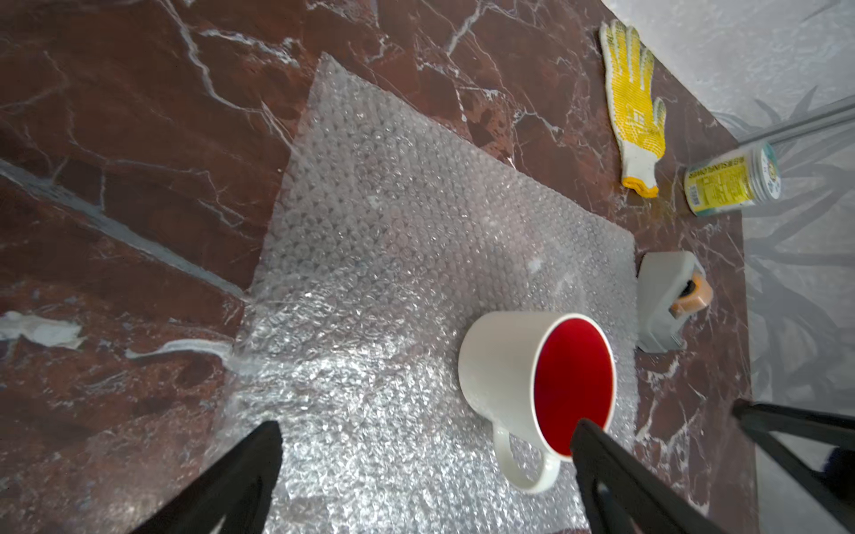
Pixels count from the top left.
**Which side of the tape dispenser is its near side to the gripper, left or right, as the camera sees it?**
Left

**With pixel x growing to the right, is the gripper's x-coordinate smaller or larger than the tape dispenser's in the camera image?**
Smaller

